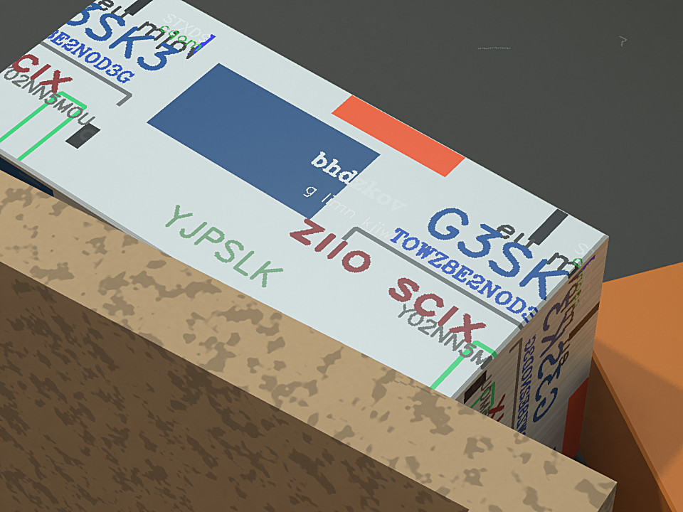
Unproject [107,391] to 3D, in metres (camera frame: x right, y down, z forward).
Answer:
(-0.032, 0.018, 0.256)

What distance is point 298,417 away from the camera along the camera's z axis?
0.759 ft

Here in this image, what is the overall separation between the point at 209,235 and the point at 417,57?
183 mm

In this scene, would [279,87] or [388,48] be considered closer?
[279,87]

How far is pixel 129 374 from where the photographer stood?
0.249 meters

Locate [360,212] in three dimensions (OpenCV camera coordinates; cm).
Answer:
(0.4, -1.0, 43.4)

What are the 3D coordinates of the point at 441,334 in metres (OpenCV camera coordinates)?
(0.022, 0.017, 0.411)

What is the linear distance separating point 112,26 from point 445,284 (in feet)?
0.388

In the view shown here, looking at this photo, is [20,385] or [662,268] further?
[662,268]

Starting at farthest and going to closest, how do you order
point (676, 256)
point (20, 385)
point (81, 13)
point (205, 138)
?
point (676, 256) → point (81, 13) → point (205, 138) → point (20, 385)

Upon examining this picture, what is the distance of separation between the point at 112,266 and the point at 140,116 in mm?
212

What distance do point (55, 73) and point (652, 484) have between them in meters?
0.176

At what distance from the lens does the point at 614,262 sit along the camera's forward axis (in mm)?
539

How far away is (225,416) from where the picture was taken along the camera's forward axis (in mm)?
242

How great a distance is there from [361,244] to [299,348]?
0.190m

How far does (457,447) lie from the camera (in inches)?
8.98

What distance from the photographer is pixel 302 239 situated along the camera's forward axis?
42.9 cm

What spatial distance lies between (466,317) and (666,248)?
5.71 inches

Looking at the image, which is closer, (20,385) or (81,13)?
(20,385)

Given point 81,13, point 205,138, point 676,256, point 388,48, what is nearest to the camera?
point 205,138

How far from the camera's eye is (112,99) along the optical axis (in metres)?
0.460

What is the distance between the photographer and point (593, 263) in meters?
0.430

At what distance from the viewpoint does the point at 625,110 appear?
1.899ft
